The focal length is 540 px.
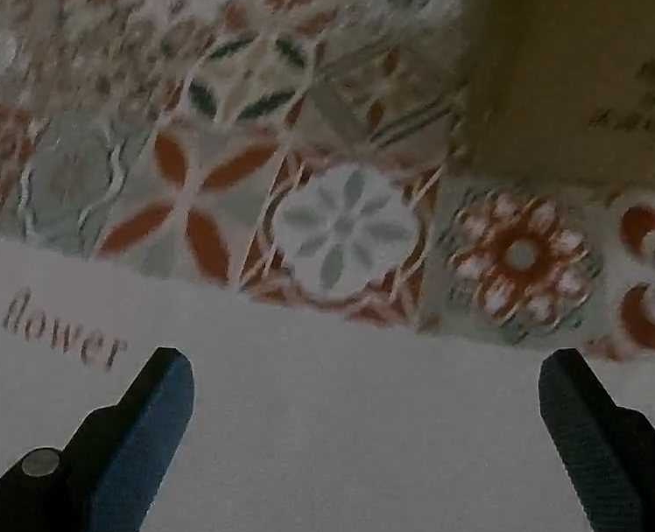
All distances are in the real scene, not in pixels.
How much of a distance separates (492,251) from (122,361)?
190 mm

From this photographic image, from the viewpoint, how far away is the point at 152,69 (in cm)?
34.7

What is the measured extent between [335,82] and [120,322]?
0.189 m

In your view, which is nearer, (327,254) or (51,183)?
(327,254)

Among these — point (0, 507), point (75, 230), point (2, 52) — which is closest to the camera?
point (0, 507)

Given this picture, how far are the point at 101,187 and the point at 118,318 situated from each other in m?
0.089

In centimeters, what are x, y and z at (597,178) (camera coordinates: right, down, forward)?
(14.1, -4.4, 25.4)

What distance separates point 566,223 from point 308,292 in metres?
0.135

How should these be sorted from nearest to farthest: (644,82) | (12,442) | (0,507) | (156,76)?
(0,507) < (644,82) < (12,442) < (156,76)

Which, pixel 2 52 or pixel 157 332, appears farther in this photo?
pixel 2 52

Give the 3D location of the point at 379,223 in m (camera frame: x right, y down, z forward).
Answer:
(0.026, -0.021, 0.270)

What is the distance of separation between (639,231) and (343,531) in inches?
8.14

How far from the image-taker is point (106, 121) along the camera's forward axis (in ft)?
1.077

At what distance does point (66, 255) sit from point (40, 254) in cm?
2.0

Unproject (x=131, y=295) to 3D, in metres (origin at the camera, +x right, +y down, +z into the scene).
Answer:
(-0.102, 0.017, 0.267)

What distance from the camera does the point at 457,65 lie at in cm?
31.5

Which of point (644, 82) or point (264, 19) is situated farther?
point (264, 19)

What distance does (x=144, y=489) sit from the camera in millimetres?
91

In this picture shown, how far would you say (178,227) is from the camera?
0.283 m

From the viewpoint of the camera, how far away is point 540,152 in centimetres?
24.5

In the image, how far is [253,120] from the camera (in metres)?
0.312

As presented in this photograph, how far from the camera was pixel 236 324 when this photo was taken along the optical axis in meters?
0.253

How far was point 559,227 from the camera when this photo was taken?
256 millimetres
